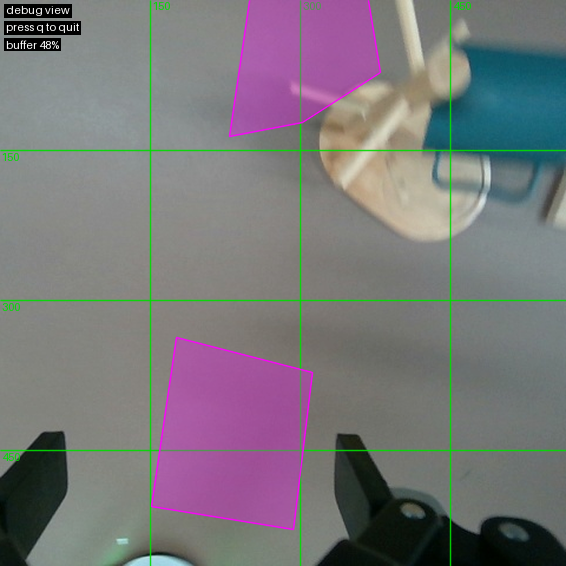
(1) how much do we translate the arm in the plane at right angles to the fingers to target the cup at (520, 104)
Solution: 209 millimetres right; 174 millimetres up
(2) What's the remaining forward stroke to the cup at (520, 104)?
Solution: 162 millimetres
